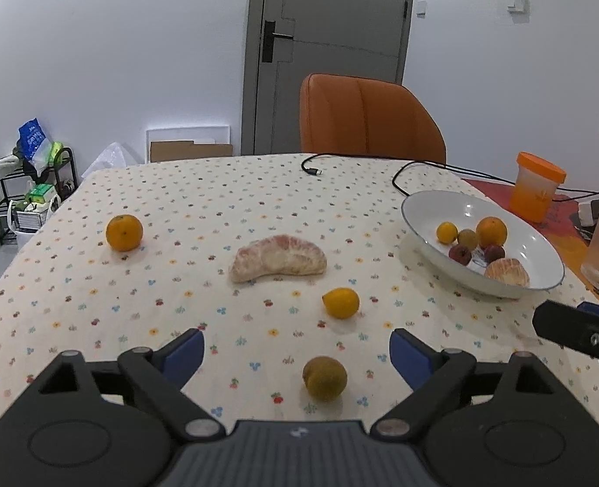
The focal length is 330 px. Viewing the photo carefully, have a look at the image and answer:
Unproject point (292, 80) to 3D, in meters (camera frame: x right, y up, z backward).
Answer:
(-0.036, 0.868, -1.574)

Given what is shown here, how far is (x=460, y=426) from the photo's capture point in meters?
0.054

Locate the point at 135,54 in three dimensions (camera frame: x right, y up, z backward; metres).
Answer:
(-0.840, 0.984, -1.315)

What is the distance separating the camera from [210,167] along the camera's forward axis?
1.662 ft

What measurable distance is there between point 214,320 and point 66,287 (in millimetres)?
151

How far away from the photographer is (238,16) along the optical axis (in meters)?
1.341

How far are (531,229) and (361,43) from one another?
1.595 m

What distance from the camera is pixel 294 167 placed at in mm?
533

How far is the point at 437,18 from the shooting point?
1.233 metres

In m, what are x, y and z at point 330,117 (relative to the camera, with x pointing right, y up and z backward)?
(0.066, 0.270, -0.660)

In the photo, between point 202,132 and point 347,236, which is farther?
point 202,132

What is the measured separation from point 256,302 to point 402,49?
6.111 ft

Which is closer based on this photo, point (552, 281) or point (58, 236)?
point (552, 281)

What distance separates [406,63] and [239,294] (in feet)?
6.038

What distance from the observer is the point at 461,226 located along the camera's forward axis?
15.28 inches

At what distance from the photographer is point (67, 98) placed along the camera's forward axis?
1310 millimetres

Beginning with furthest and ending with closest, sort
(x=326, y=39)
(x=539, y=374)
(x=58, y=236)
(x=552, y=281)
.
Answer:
1. (x=326, y=39)
2. (x=58, y=236)
3. (x=552, y=281)
4. (x=539, y=374)

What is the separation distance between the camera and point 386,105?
0.783 metres

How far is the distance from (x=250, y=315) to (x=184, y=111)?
5.318 ft

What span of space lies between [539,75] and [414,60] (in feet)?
2.897

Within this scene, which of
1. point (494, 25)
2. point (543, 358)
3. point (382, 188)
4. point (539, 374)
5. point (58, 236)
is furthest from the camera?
point (494, 25)

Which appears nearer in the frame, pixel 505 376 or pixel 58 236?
pixel 505 376

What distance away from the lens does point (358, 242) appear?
341mm
